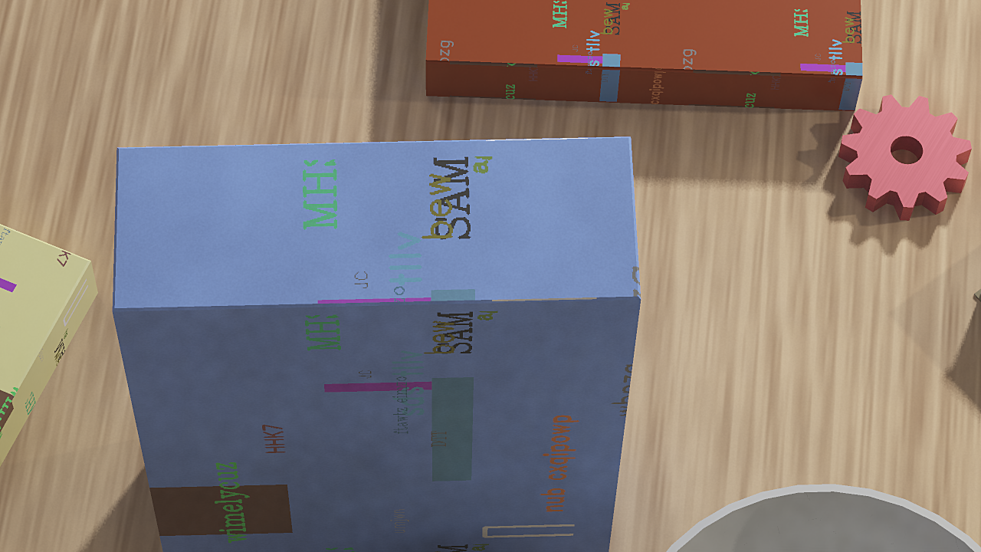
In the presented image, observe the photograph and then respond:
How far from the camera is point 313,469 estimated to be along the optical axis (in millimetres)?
1067

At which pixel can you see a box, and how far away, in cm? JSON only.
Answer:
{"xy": [379, 341], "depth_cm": 98.0}

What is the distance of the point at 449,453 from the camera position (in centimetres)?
105.9

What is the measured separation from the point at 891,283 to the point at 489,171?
28.4cm

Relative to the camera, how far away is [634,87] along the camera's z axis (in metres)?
1.24

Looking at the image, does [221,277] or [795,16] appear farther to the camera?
[795,16]

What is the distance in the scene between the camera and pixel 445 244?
0.97m

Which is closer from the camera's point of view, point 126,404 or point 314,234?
point 314,234

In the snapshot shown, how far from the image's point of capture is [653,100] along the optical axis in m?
1.25

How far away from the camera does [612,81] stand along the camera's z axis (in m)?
1.23

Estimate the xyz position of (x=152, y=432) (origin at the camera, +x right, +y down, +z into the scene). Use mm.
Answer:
(-114, 53, 1035)

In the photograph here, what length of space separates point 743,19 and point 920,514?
232 mm

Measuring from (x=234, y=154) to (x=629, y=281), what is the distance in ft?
0.44

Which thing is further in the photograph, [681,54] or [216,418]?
[681,54]

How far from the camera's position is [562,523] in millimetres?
1117

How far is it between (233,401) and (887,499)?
255mm

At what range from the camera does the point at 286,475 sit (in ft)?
3.52

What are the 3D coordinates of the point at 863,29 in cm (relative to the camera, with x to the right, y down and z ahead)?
(15.4, -10.2, 126.6)
